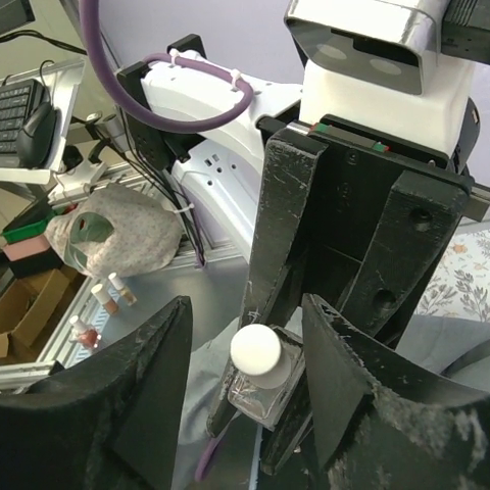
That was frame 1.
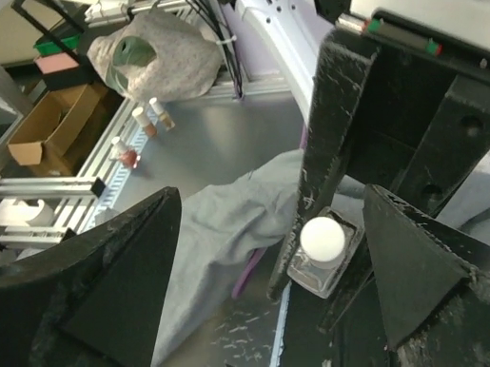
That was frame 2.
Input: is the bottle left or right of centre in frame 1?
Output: Left.
